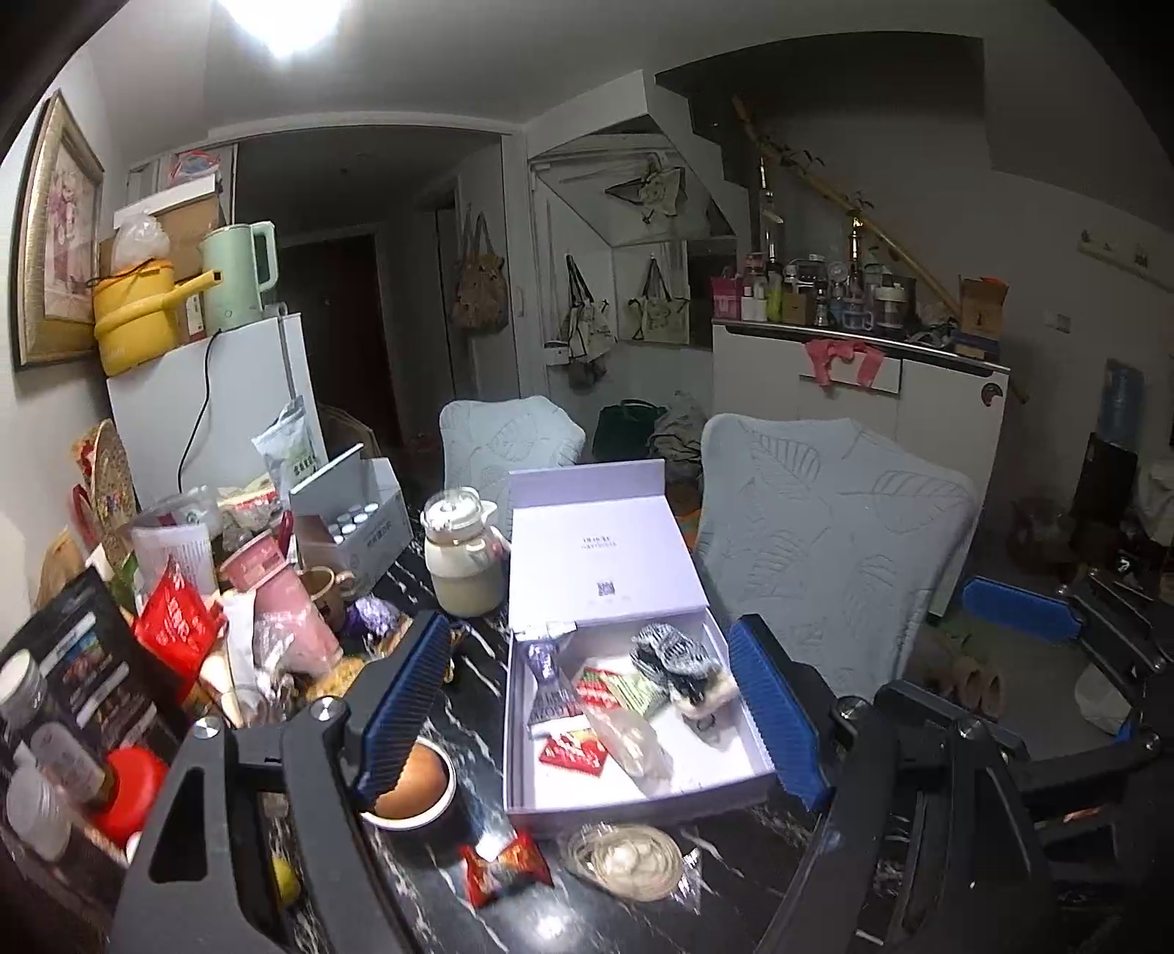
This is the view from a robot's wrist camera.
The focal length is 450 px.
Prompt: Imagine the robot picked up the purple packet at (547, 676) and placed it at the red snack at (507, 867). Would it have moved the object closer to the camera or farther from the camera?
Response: Closer

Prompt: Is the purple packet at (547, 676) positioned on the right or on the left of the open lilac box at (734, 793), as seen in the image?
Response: Left

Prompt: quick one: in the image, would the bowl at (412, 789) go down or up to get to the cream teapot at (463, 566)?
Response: Up

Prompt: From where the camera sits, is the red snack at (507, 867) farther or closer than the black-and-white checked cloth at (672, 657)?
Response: Closer

